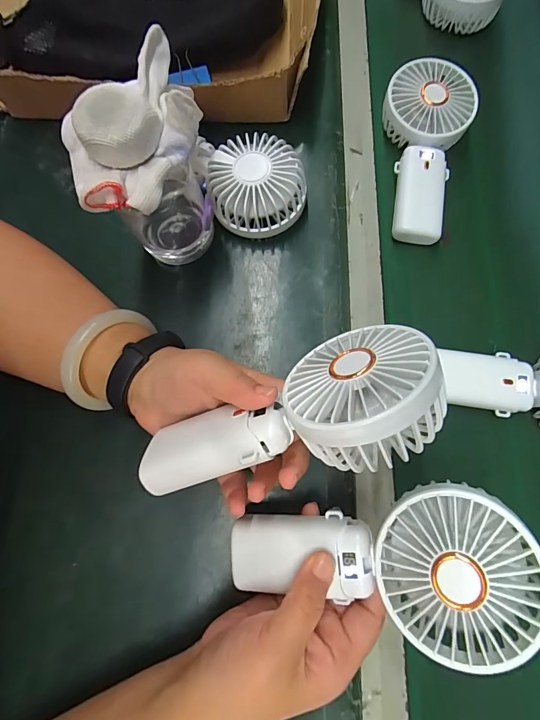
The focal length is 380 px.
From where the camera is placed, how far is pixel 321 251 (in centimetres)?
33.3

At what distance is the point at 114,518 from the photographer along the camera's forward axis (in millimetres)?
314

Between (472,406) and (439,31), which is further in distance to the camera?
(439,31)

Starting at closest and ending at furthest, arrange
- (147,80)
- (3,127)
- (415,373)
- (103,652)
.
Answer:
(415,373) < (147,80) < (103,652) < (3,127)

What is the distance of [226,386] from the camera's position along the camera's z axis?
0.751ft

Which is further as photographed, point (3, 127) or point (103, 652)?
point (3, 127)

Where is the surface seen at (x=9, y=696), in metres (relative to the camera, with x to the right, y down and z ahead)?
(-0.174, 0.225, 0.299)

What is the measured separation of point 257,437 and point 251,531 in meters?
0.09

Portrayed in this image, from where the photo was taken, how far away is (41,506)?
1.038 feet

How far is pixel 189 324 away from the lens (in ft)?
1.09

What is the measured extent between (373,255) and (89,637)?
1.212ft

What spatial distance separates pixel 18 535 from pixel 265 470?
0.20m

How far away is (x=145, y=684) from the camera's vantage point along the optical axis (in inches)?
10.23

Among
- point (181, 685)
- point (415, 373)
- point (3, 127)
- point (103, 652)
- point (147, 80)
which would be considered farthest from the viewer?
point (3, 127)

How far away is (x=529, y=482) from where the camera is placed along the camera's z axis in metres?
0.32

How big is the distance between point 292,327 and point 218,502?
150mm

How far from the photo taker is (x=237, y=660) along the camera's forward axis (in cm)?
22.2

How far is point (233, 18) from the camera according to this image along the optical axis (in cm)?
33.4

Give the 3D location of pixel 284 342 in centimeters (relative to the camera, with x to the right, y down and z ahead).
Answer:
(1.4, -1.7, 32.6)

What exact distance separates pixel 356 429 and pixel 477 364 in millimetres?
189

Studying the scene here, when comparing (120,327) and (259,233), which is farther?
(259,233)

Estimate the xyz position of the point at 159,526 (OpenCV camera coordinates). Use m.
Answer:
(-0.081, 0.123, 0.310)

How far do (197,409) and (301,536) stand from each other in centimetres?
10.5
